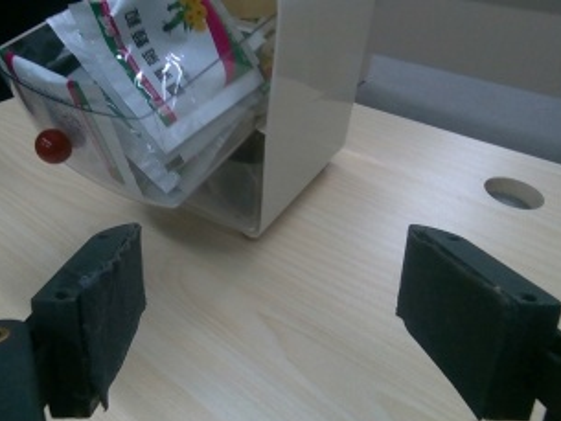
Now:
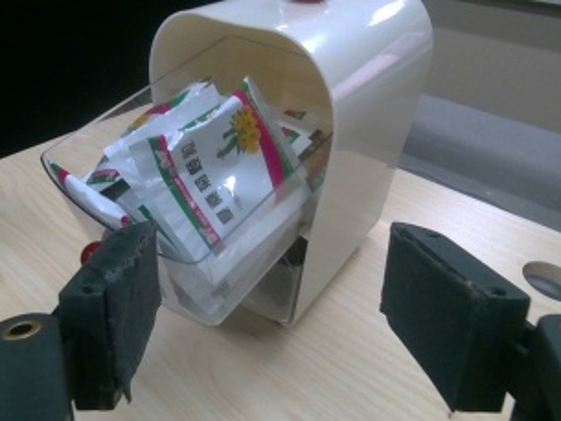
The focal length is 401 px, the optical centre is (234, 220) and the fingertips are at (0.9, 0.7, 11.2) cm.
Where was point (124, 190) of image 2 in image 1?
[74, 68]
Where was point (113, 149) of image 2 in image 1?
[57, 20]
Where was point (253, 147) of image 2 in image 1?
[200, 26]
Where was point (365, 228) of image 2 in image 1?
[328, 149]
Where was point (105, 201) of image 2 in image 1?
[53, 74]
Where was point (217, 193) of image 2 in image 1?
[166, 69]
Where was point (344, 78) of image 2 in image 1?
out of view
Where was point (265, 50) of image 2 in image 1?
out of view
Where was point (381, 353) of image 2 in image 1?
[362, 266]
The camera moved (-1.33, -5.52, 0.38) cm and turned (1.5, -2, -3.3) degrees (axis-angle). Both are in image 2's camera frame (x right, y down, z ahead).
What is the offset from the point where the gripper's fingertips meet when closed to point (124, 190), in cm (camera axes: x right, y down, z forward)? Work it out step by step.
Same point in image 1: (74, 68)
Lens distortion: small
Without the rotation = (74, 68) rotated by (-1.5, 2, 3.3) degrees = (100, 73)
Parallax in y = 73 − 190 = -117 px
Pixels from centre = 73 − 220 = -147 px
Depth = (focal length × move down − pixels from centre × move ahead) / parallax = (401 × (-5.52) − (-147) × 0.38) / (-117) = (-2213.52 − (-55.86)) / (-117) = -2157.66 / (-117) = 18.4 cm
Right of the camera = (x − centre x) × depth / focal length = (124 − 234) × 18.4 / 401 = -5.0 cm
Down from the camera = (y − centre y) × depth / focal length = (190 − 220) × 18.4 / 401 = -1.4 cm
Offset = (right, down, depth) − fingertips = (-5.0, -1.4, 18.4) − (0.9, 0.7, 11.2) = (-5.9, -2.1, 7.2) cm
Would closing now pinch that exact spot? no
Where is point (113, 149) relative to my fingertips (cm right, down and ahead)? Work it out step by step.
Same point in image 1: (57, 20)
Lens distortion: small
Without the rotation = (57, 20) rotated by (-1.5, 2, 3.3) degrees = (87, 26)
Parallax in y = 26 − 149 = -123 px
Pixels from centre = 26 − 220 = -194 px
Depth = (focal length × move down − pixels from centre × move ahead) / parallax = (401 × (-5.52) − (-194) × 0.38) / (-123) = (-2213.52 − (-73.72)) / (-123) = -2139.8 / (-123) = 17.4 cm
Right of the camera = (x − centre x) × depth / focal length = (113 − 234) × 17.4 / 401 = -5.3 cm
Down from the camera = (y − centre y) × depth / focal length = (149 − 220) × 17.4 / 401 = -3.1 cm
Offset = (right, down, depth) − fingertips = (-5.3, -3.1, 17.4) − (0.9, 0.7, 11.2) = (-6.2, -3.8, 6.2) cm
Would closing now pinch that exact spot? no
